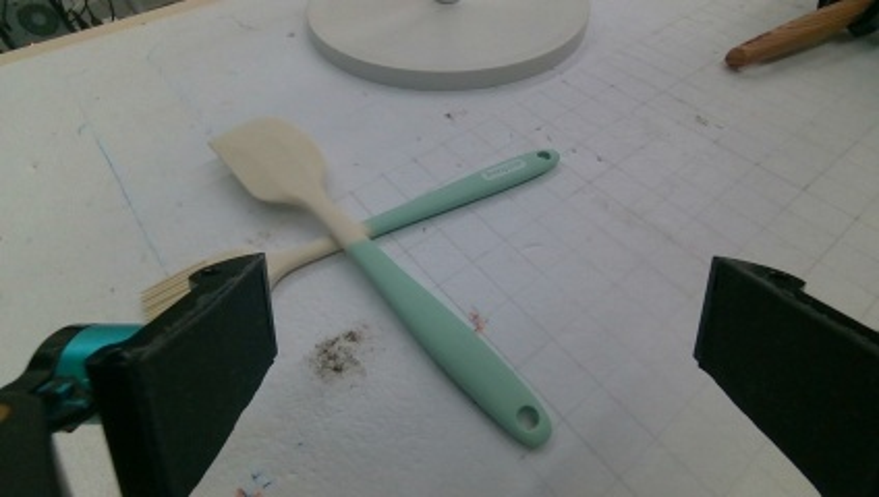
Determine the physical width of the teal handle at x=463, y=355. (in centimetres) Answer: 1.7
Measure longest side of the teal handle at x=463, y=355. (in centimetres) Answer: 10.6
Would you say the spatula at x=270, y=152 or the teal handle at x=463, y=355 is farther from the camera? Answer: spatula
